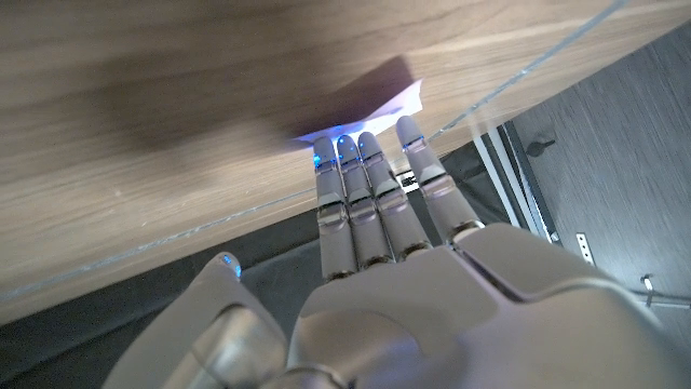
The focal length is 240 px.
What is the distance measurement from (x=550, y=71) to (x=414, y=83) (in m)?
0.19

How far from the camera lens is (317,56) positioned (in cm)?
9.1

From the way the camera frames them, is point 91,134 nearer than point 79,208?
Yes

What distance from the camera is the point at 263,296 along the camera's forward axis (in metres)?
0.54

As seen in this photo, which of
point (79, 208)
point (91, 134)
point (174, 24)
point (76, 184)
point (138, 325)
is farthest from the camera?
point (138, 325)

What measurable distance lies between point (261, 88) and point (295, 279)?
511mm

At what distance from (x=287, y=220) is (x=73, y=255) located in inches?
14.93

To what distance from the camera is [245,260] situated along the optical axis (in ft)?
1.78

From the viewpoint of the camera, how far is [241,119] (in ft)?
0.36

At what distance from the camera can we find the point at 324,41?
3.33 inches

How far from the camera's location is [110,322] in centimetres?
47.5

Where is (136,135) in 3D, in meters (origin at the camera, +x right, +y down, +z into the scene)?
(-0.080, -0.023, 0.094)

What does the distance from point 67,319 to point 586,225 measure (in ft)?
7.29

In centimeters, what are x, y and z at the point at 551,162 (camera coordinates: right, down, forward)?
(134.1, -22.4, 152.8)

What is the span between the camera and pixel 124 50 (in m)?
0.06

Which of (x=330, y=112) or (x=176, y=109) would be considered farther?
(x=330, y=112)

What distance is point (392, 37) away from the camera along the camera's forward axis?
96 mm

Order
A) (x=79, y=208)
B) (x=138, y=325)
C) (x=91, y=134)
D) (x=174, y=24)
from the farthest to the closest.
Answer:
(x=138, y=325) > (x=79, y=208) > (x=91, y=134) > (x=174, y=24)

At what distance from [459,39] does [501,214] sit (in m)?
0.70

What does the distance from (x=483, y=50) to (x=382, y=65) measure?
0.07 m

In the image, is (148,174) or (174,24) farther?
(148,174)

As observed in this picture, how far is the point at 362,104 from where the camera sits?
5.64 inches

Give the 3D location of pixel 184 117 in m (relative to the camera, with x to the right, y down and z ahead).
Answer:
(-0.061, -0.030, 0.094)
